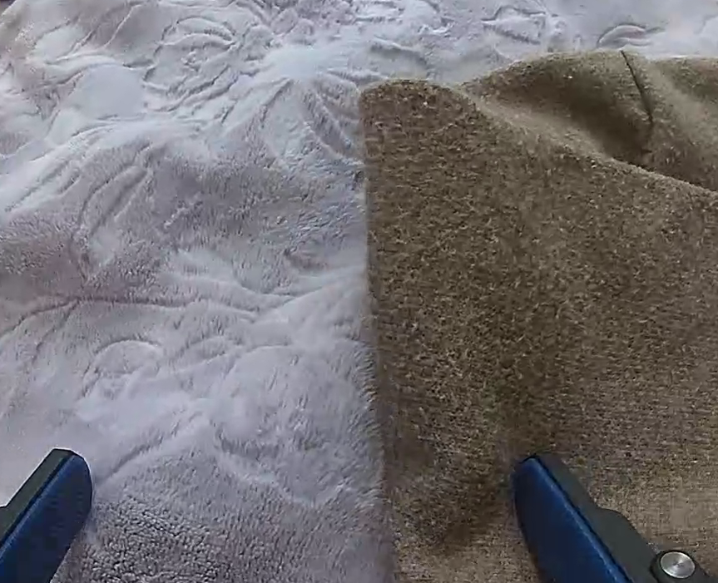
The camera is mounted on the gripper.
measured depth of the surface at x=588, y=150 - 13.3 cm
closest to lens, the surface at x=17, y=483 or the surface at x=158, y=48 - The surface at x=17, y=483
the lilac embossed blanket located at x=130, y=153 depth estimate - 14.6 cm
